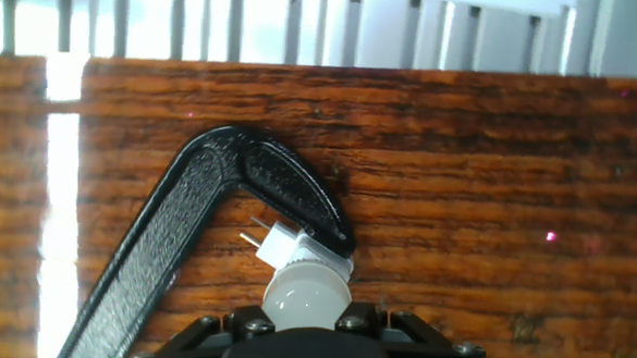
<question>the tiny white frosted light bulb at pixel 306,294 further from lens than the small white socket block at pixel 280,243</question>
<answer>no</answer>
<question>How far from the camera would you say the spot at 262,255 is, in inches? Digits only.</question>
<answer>13.5</answer>
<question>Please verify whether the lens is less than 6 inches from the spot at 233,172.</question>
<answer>no</answer>
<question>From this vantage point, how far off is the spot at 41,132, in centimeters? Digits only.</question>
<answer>35.1</answer>
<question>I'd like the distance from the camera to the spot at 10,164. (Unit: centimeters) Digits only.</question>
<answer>35.6</answer>
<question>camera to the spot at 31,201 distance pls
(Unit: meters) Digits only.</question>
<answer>0.360</answer>
